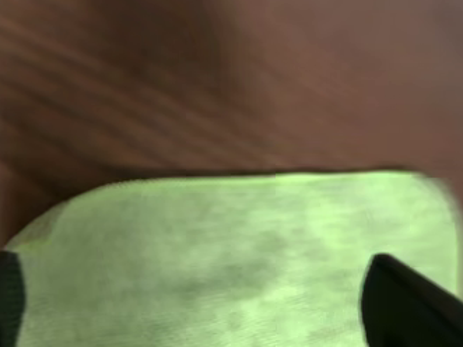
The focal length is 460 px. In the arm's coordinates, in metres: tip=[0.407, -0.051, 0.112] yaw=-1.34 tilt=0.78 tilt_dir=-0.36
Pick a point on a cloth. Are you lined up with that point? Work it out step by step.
Cloth: pixel (190, 272)
Spot straight below the gripper: (52, 232)
Gap right in the picture: about 0.070 m
Gap up in the picture: about -0.022 m
Picture right, in the arm's axes = (cos(yaw), sin(yaw)) = (cos(-1.34), sin(-1.34)) = (0.229, -0.973)
Picture up, in the arm's axes = (-sin(yaw), cos(yaw)) = (0.973, 0.229)
Move = gap right * picture right + gap up * picture up = 0.070 * (0.229, -0.973) + (-0.022) * (0.973, 0.229) = (-0.005, -0.073) m
Goal = tip + move = (0.407, -0.051) + (-0.005, -0.073) = (0.402, -0.124) m
Distance to move = sqrt((-0.005)^2 + (-0.073)^2) = 0.073 m
Lined up (within 0.02 m)? 0.073 >= 0.02, so no
